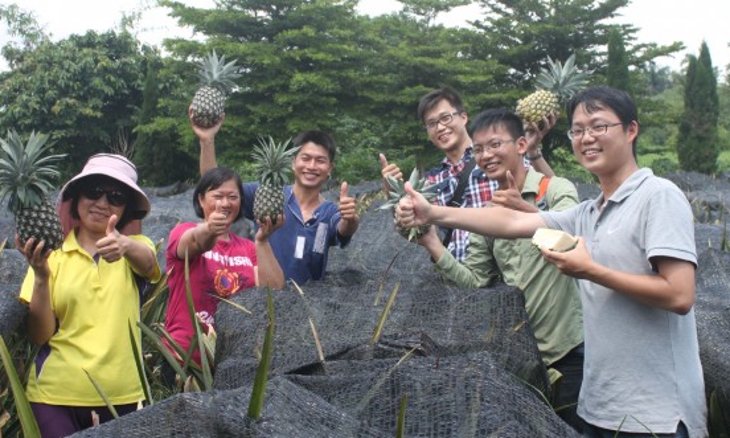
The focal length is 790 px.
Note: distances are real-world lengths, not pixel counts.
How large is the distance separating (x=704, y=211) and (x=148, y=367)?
6588 millimetres

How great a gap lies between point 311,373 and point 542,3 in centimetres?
2202

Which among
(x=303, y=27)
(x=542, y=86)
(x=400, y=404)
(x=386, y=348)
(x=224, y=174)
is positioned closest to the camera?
(x=400, y=404)

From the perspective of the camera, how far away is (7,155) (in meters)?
3.04

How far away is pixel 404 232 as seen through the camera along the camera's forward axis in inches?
142

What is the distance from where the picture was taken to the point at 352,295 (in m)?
3.57

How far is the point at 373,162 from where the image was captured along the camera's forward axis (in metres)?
21.3

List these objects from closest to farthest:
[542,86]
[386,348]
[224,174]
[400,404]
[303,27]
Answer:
1. [400,404]
2. [386,348]
3. [224,174]
4. [542,86]
5. [303,27]

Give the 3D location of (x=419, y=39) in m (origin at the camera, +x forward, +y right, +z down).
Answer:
(21.69, 1.51, -4.93)

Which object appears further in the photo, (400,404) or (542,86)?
(542,86)

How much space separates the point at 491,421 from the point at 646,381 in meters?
0.62

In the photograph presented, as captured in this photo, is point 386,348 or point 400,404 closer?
point 400,404

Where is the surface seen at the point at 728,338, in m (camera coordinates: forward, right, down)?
(3.24, 1.49, 0.49)

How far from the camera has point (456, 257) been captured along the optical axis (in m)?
4.18

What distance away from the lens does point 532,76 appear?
22.4 metres

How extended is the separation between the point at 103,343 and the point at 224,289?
75 cm

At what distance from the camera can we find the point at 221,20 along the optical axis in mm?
19880

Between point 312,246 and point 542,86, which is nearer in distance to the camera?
point 312,246

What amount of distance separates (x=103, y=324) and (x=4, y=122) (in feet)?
73.2

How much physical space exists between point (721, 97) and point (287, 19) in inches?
932

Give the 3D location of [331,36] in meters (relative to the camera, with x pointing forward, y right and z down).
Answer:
(19.95, -0.85, -4.61)

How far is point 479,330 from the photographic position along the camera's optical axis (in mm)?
3208

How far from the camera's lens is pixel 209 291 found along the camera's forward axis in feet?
12.4
